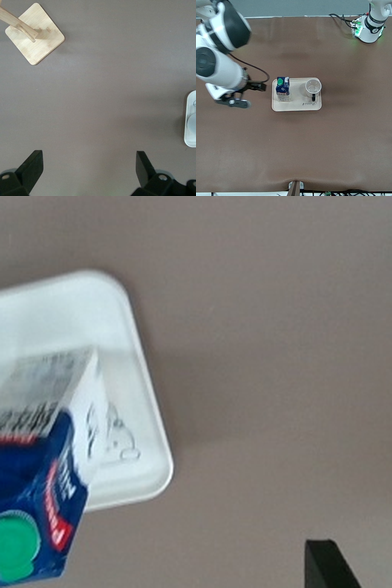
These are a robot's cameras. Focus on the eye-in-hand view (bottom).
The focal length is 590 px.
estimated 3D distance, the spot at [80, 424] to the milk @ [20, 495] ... 9.5 centimetres.
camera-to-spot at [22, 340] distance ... 50.4 centimetres.
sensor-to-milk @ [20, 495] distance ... 35.0 centimetres.
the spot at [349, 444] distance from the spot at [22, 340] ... 30.9 centimetres.
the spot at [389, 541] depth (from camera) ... 60.3 centimetres.
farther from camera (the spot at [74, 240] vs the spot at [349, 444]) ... The spot at [349, 444].
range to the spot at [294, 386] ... 53.0 centimetres.
